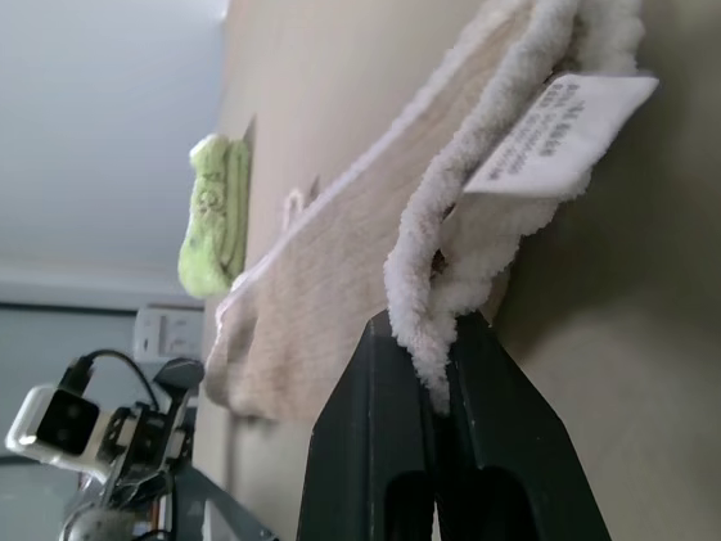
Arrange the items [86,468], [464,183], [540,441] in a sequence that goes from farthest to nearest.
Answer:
1. [86,468]
2. [464,183]
3. [540,441]

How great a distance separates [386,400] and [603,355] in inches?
2.52

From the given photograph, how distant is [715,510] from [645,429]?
0.055 ft

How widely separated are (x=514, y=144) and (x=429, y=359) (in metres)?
0.038

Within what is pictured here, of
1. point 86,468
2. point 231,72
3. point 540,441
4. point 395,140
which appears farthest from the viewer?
point 231,72

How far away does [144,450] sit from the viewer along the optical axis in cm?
37.3

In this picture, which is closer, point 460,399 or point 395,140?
point 460,399

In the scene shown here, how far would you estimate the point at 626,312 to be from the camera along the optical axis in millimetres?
102

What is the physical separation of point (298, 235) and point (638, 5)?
18.5 centimetres

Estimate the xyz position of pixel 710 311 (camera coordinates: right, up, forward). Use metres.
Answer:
(0.062, -0.007, 0.088)

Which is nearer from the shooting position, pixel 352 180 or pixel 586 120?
pixel 586 120

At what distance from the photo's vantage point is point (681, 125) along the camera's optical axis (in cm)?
9.4

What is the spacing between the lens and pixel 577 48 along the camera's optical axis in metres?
0.098

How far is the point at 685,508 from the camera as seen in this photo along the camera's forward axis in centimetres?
9.0

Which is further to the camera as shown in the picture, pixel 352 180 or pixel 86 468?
pixel 86 468

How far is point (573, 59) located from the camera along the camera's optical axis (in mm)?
97

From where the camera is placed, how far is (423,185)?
0.278 ft

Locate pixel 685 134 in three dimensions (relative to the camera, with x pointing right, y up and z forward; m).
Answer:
(0.060, 0.025, 0.093)

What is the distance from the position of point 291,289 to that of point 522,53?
19.1 centimetres

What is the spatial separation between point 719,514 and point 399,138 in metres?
0.133

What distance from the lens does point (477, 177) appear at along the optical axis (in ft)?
0.262

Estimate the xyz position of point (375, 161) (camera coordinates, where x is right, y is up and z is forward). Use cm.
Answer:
(0.6, 4.0, 18.8)

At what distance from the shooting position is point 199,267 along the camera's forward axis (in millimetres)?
512
